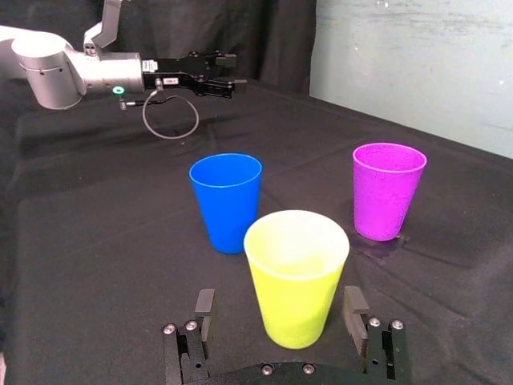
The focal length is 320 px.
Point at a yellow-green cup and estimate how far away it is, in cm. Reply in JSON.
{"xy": [296, 249], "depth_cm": 22.6}
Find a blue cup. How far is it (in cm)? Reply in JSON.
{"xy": [236, 176], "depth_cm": 31.2}
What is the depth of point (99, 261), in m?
0.304
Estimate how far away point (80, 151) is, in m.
0.530
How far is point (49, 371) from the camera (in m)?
0.214
